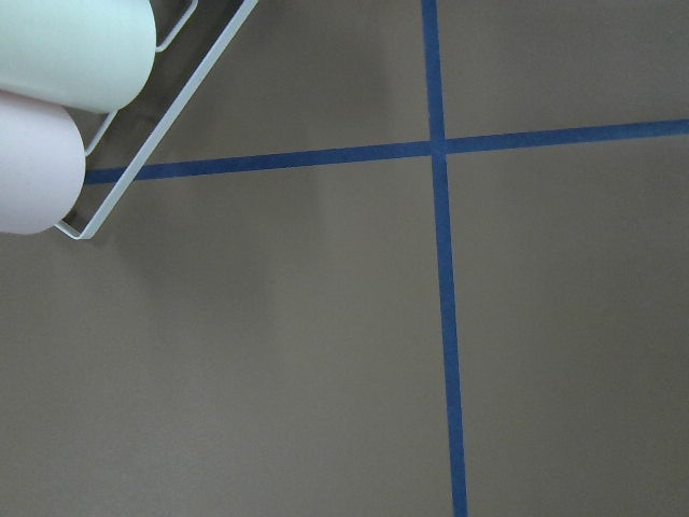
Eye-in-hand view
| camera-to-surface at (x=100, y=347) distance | 35.2 cm |
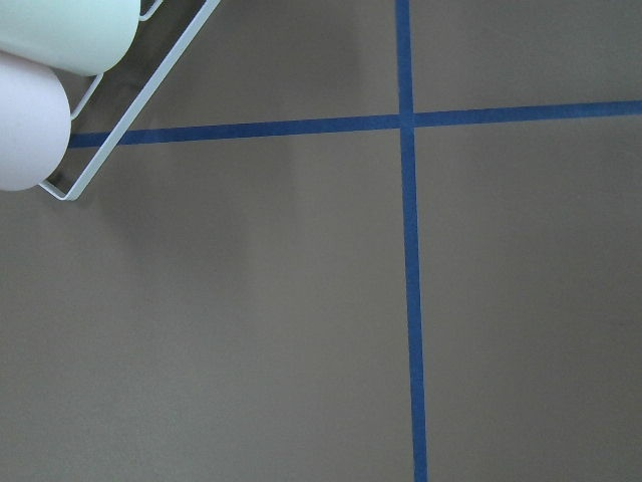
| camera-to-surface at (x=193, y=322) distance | 34.5 cm |
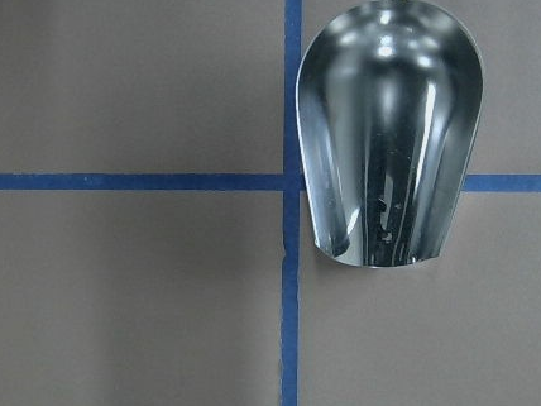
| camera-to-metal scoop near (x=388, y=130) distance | 31.3 cm |
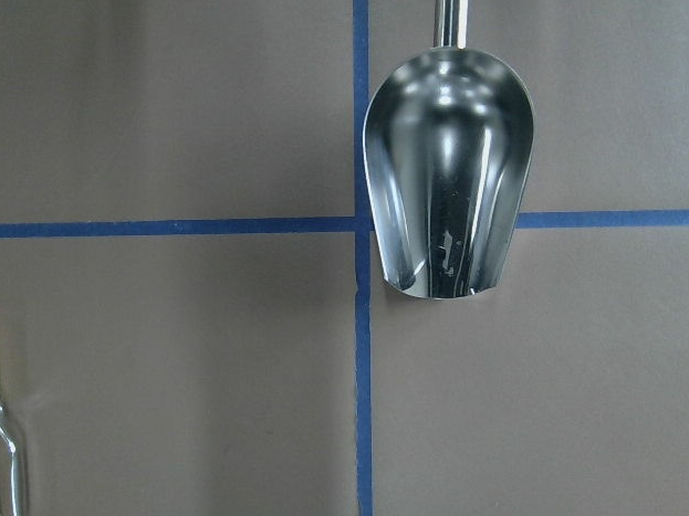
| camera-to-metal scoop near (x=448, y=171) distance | 30.0 cm |
